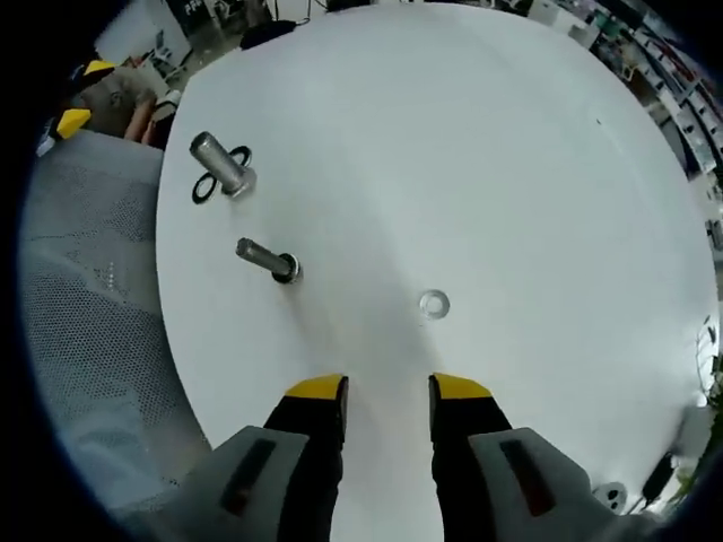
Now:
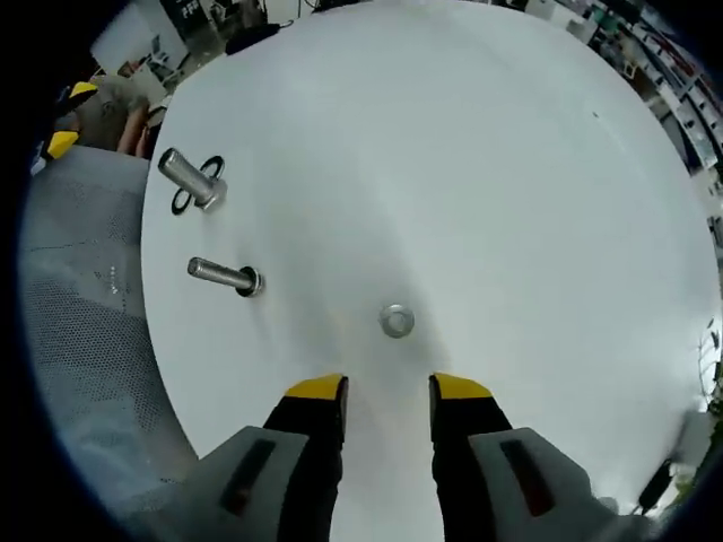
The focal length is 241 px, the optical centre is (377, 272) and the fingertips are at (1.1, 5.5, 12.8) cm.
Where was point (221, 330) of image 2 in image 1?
[252, 319]
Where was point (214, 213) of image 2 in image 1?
[242, 202]
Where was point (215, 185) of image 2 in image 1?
[245, 173]
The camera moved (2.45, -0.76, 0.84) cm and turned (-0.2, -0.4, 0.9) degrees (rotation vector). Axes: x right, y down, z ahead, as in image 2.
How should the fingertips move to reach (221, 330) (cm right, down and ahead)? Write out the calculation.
Match in image 1: (252, 319)
Lens distortion: too large to triangulate
Depth by eye ≈ 14.3 cm
Right of the camera ≈ -11.2 cm
Down from the camera ≈ 4.1 cm
From the fingertips = (right, down, depth) − fingertips = (-11.2, 4.1, 14.3) − (1.1, 5.5, 12.8) = (-12.3, -1.4, 1.5) cm
Between the fingers? no
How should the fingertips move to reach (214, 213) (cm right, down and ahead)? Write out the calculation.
Match in image 1: (242, 202)
Lens distortion: too large to triangulate
Depth by eye ≈ 16.1 cm
Right of the camera ≈ -13.5 cm
Down from the camera ≈ -4.9 cm
From the fingertips = (right, down, depth) − fingertips = (-13.5, -4.9, 16.1) − (1.1, 5.5, 12.8) = (-14.6, -10.4, 3.3) cm
Between the fingers? no
